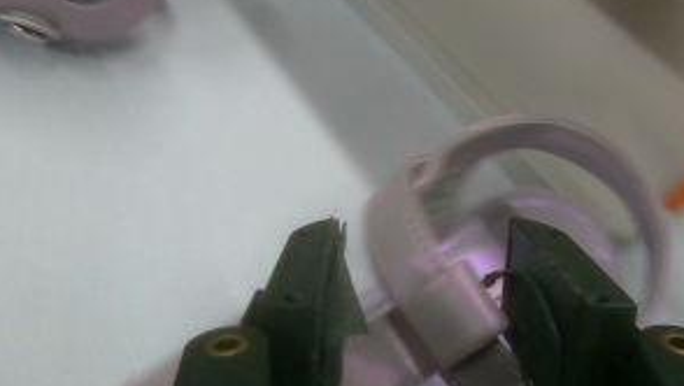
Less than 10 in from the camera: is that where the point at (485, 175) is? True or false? true
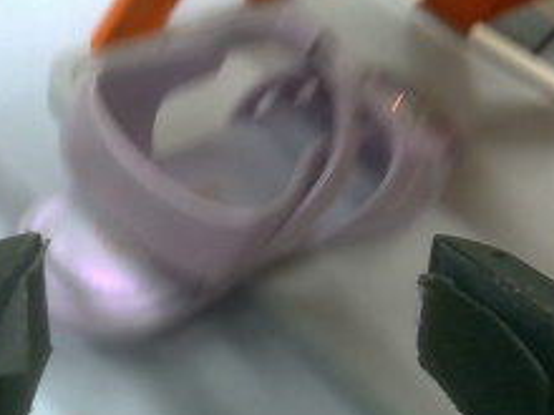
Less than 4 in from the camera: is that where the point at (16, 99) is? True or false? false
